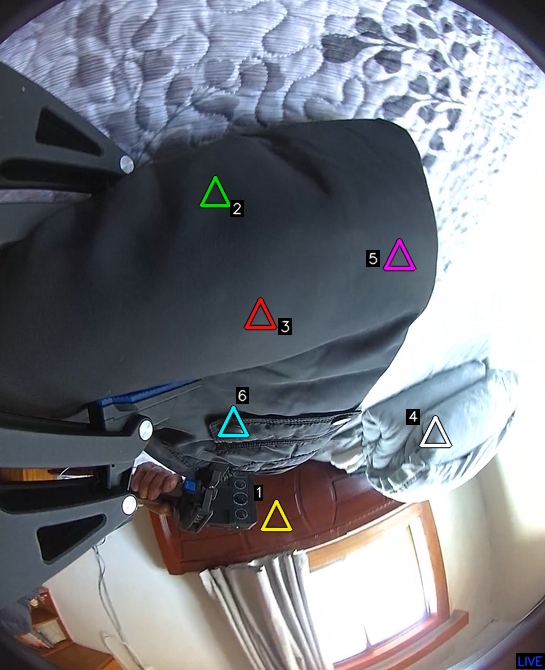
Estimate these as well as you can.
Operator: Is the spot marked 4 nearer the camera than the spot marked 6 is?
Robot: nope
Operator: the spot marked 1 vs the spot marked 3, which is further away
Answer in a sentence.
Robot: That's the spot marked 1.
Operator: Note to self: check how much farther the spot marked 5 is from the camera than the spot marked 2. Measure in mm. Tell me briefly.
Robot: 23 millimeters.
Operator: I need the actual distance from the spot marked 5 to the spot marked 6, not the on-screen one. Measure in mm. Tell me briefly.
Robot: Straight line: 147 millimeters.
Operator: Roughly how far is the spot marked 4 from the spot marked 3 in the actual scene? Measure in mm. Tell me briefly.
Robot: Around 919 millimeters, point to point.
